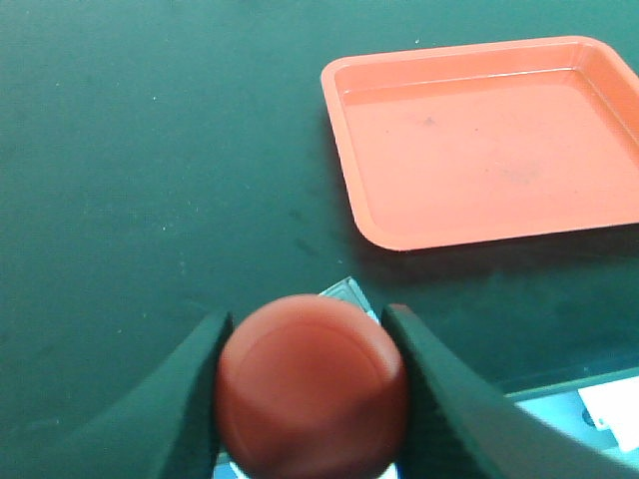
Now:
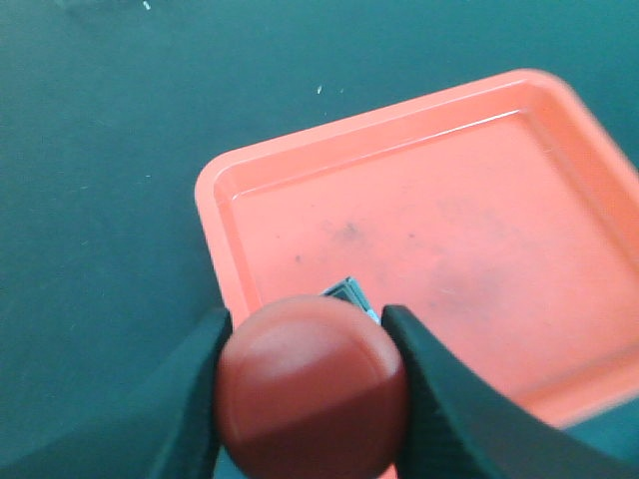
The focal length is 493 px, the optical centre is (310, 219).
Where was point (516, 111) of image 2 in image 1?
[570, 68]
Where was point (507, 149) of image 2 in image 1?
[560, 89]
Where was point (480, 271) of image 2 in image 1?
[528, 156]
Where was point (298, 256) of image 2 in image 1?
[388, 131]
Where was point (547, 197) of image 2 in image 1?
[589, 120]
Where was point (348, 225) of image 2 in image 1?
[429, 118]
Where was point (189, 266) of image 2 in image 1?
[307, 128]
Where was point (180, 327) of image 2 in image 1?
[297, 159]
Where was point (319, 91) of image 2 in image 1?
[416, 42]
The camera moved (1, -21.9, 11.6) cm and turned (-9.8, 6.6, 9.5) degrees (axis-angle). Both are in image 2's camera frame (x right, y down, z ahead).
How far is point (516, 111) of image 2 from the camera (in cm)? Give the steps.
Same point in image 1: (570, 68)
Lens distortion: small
With the camera's turn undone = (570, 68) rotated by (9.8, -6.6, -9.5) degrees = (482, -58)
Parallax in y = -58 − 111 = -169 px
Pixels from centre = -58 − 219 = -277 px
Depth = (focal length × move down − pixels from centre × move ahead) ÷ parallax = (493 × (-21.9) − (-277) × 11.6) ÷ (-169) = (-10796.7 − (-3213.2)) ÷ (-169) = -7583.5 ÷ (-169) = 44.9 cm
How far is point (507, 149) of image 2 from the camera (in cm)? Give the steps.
Same point in image 1: (560, 89)
Lens distortion: small
With the camera's turn undone = (560, 89) rotated by (9.8, -6.6, -9.5) degrees = (475, -34)
Parallax in y = -34 − 149 = -183 px
Pixels from centre = -34 − 219 = -253 px
Depth = (focal length × move down − pixels from centre × move ahead) ÷ parallax = (493 × (-21.9) − (-253) × 11.6) ÷ (-183) = (-10796.7 − (-2934.8)) ÷ (-183) = -7861.9 ÷ (-183) = 43.0 cm
